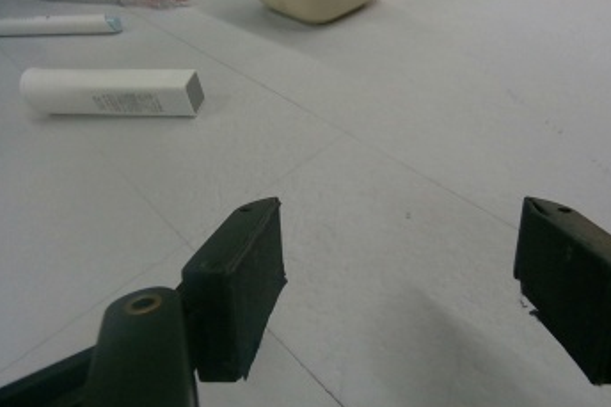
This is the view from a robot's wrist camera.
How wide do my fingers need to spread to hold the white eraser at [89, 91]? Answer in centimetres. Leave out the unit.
2.3

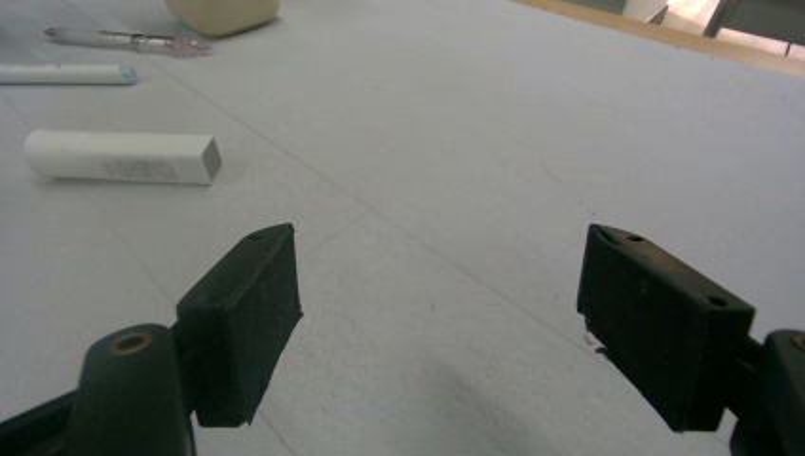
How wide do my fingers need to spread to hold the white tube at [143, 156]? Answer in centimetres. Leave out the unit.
2.3

